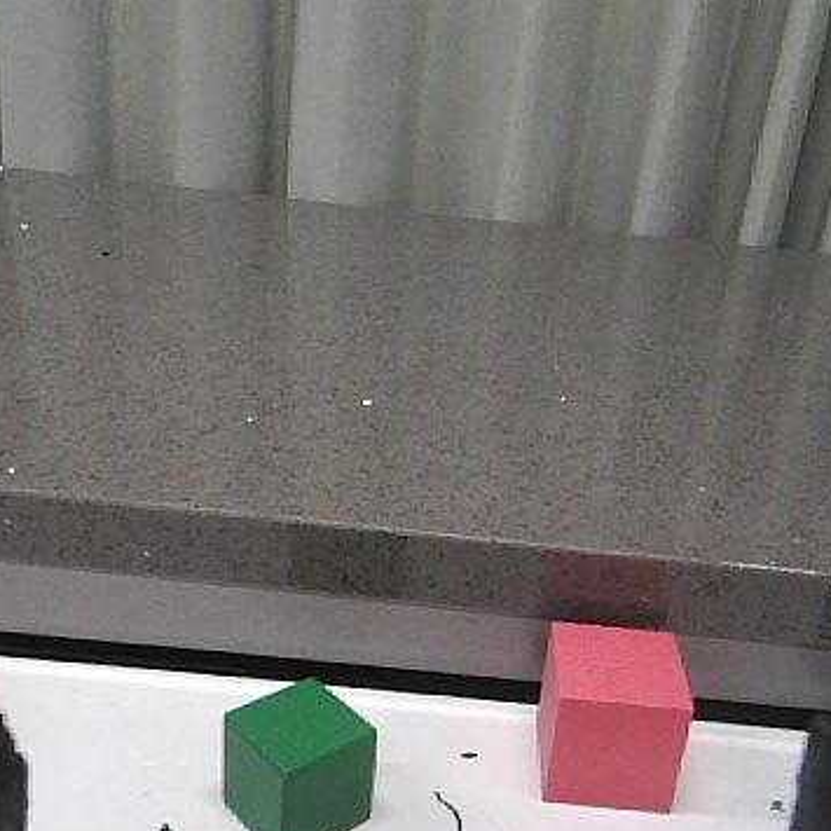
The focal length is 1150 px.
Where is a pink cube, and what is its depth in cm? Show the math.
Position in the image: (619, 701)
Edges: (605, 806), (624, 627)
Size in the image = √((624 - 605)² + (806 - 627)²) = 180 px
Actual size ≈ 8.3 cm
Distance from the camera = focal length × actual size / size in the image = 1150 × 8.3 / 180 = 53.0 cm
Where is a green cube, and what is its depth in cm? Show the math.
Position in the image: (300, 752)
Edges: (229, 802), (371, 726)
Size in the image = √((371 - 229)² + (802 - 726)²) = 161 px
Actual size ≈ 7.2 cm
Distance from the camera = focal length × actual size / size in the image = 1150 × 7.2 / 161 = 51.4 cm
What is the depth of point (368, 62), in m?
1.037
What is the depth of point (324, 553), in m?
0.557
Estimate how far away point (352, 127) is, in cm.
105.9
